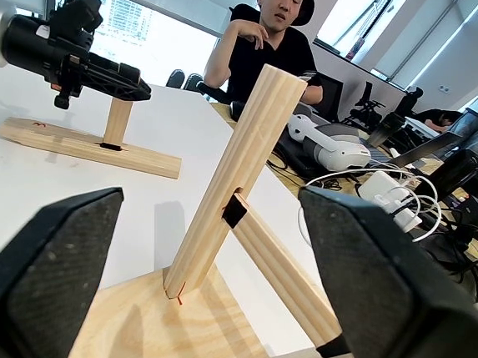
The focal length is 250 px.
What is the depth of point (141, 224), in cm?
31.2
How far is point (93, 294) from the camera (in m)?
0.08
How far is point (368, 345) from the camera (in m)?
0.06
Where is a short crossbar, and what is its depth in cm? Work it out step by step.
Pixel: (118, 122)
Opposite edges: (107, 122), (126, 126)
Apparent size = √((126 − 107)² + (126 − 122)²) = 19 px
Physical size ≈ 2.5 cm
Depth = focal length × physical size / apparent size = 250 × 2.5 / 19 = 32.9 cm
